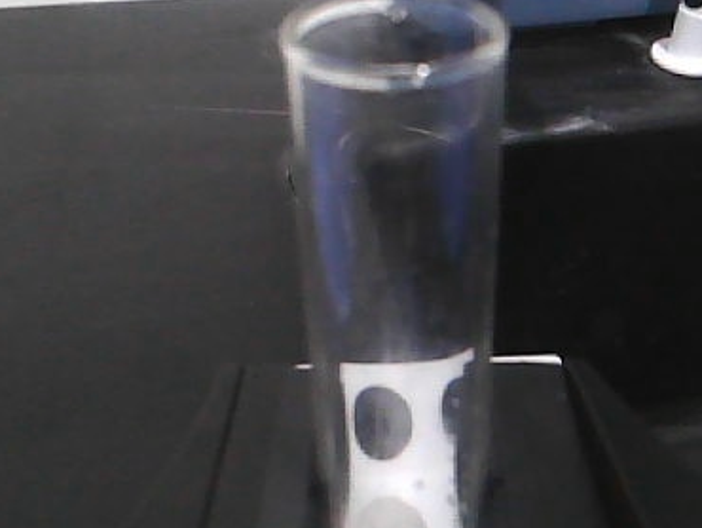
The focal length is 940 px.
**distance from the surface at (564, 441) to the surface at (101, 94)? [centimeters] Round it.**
49 cm

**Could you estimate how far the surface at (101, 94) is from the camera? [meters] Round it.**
0.55 m

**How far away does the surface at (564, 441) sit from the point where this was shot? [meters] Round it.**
0.10 m

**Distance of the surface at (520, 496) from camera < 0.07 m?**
No

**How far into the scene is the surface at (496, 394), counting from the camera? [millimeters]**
105 mm

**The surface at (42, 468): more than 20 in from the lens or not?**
No

